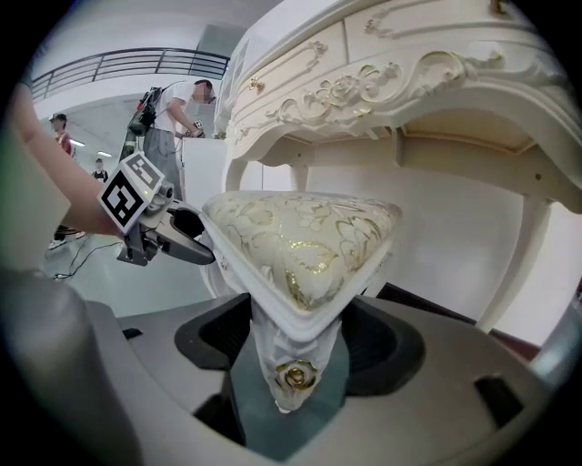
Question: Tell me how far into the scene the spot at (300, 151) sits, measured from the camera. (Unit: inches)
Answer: 22.9 in

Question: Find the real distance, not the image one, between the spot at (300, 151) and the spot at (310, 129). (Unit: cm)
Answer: 45.8 cm

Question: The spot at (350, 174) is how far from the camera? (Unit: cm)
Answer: 49.3 cm

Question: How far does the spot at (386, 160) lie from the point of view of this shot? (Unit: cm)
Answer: 36.5 cm

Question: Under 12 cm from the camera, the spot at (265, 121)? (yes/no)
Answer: no

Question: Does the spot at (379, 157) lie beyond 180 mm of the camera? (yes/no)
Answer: yes

